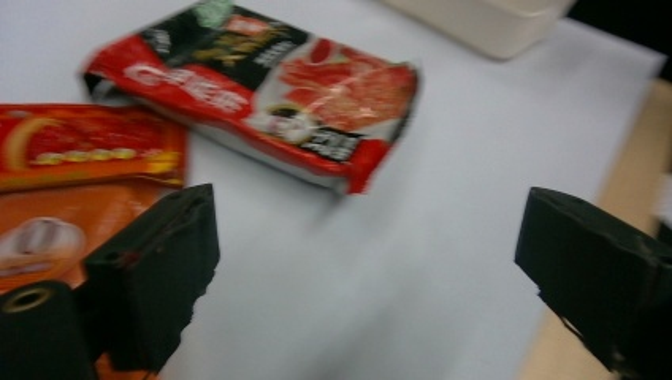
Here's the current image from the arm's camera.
1. Now find how far the surface at column 227, row 224 is from the surface at column 22, row 68. Answer in millimetres. Just the number.
202
2. Next, the distance between the red-and-black packet @ column 262, row 87 and the surface at column 262, row 350. Answer in millimetres. Just the number.
159
3. Depth check: is the surface at column 255, row 353 in front of the red-and-black packet @ column 262, row 87 from the camera's point of view?
yes
4. Compute the depth of the surface at column 105, row 49 in camera coordinates. Answer in millimetres. Just the number.
215
5. Tell me the distance from the viewpoint to the surface at column 227, row 224. Answer in millimetres. Just the number.
187
6. Quick one: depth of the surface at column 262, row 350 (millimetres)? Just the number.
149
